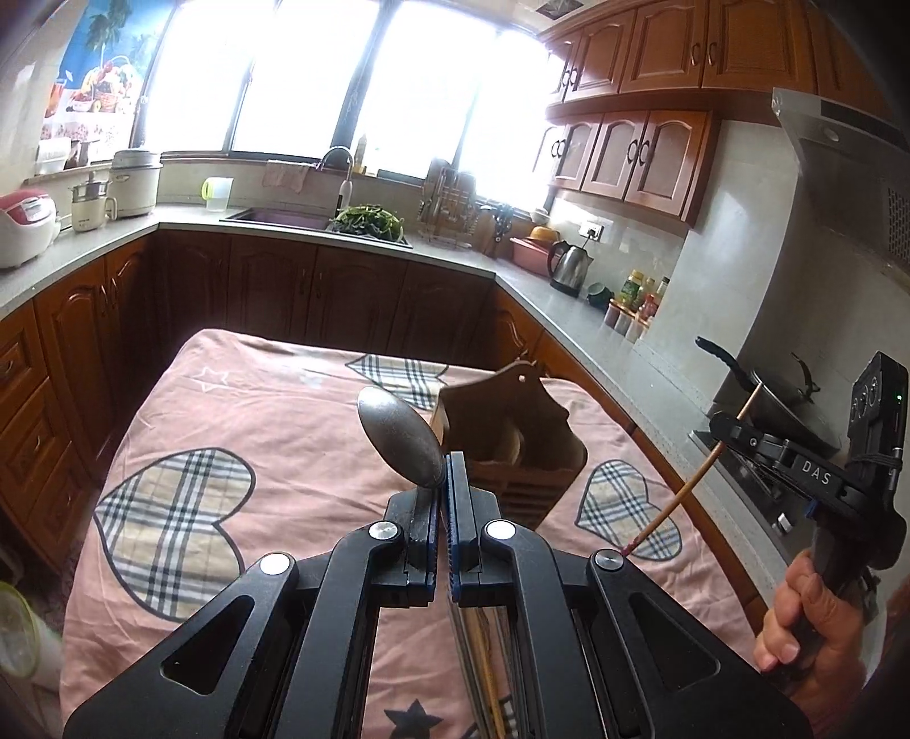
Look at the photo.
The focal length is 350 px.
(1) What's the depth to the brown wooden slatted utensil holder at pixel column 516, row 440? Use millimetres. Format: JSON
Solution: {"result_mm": 300}
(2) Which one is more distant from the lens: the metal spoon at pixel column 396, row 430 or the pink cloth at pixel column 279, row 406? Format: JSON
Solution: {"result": "pink cloth"}
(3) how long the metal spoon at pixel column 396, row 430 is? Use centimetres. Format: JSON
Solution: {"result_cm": 3.6}
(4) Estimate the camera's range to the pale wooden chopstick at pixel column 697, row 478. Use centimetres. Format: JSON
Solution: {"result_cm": 18.5}
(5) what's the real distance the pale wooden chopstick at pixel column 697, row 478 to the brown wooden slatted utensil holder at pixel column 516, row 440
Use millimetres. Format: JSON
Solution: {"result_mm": 159}
